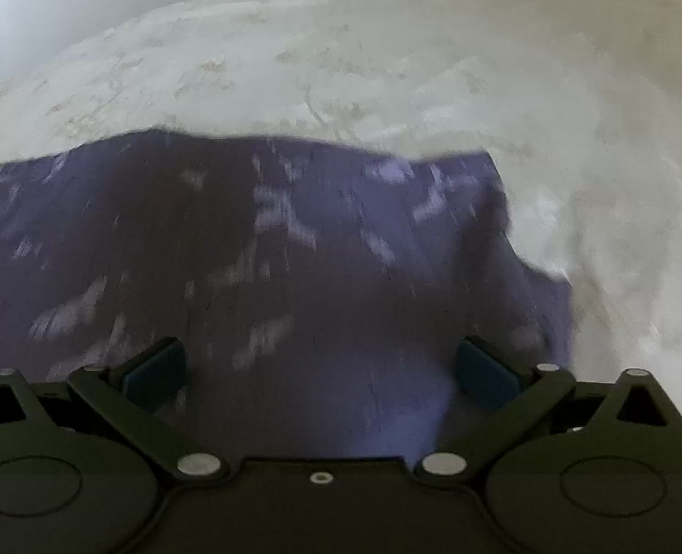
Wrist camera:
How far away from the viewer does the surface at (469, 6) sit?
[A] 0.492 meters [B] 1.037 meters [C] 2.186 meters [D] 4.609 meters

A

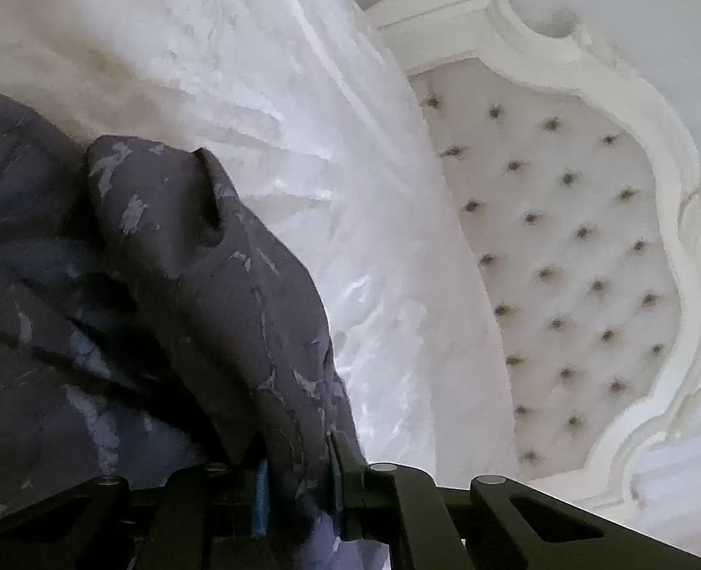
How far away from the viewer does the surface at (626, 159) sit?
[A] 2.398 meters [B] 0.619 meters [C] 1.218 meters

C

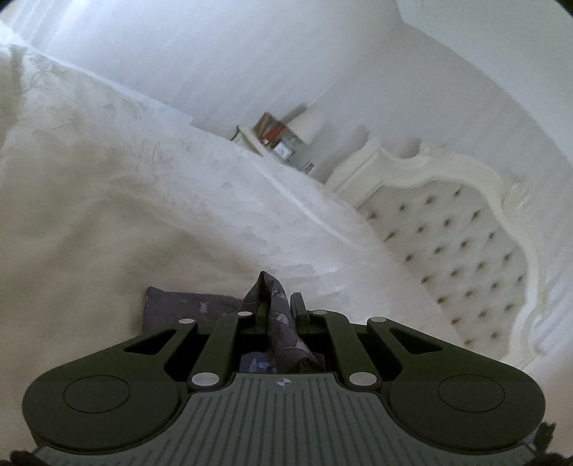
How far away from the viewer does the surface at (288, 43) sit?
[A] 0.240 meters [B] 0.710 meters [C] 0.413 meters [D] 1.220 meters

D

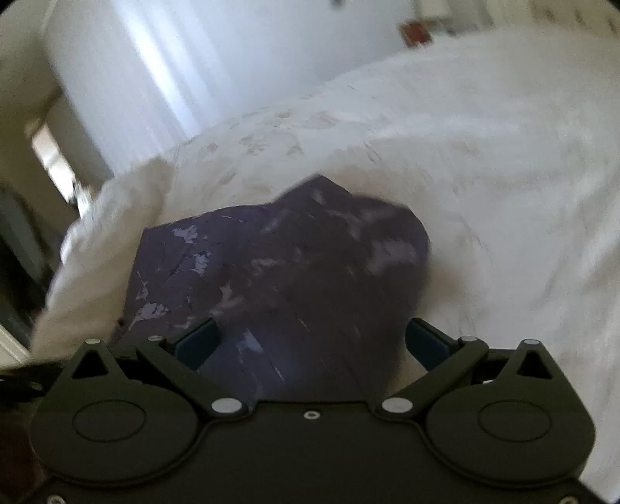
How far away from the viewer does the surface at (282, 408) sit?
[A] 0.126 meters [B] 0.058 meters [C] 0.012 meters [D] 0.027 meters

B

